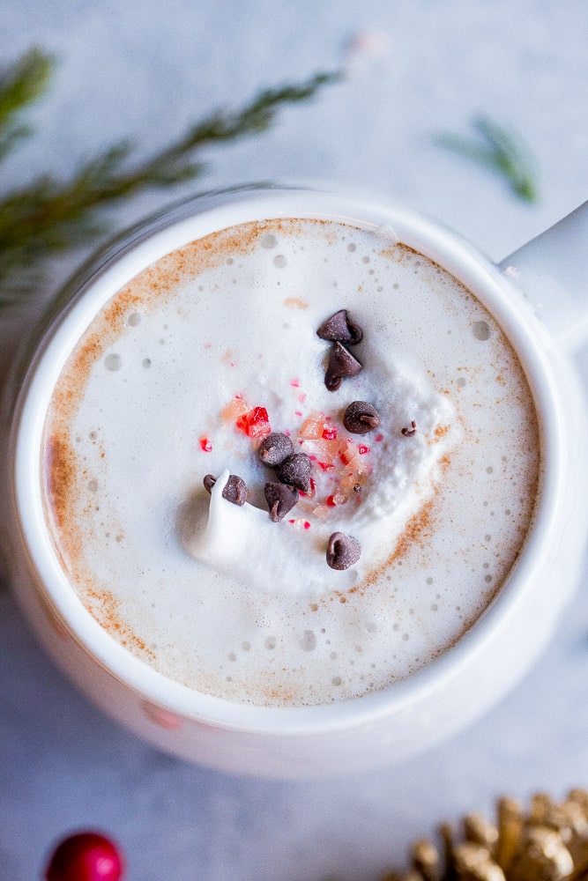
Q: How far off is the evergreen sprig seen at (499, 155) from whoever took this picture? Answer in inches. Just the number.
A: 11.2
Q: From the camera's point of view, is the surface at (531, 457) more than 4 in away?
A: Yes.
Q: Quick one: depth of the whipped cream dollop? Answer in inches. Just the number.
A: 8.8
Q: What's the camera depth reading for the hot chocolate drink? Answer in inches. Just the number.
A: 8.7
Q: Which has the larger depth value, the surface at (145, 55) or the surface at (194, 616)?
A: surface at (145, 55)
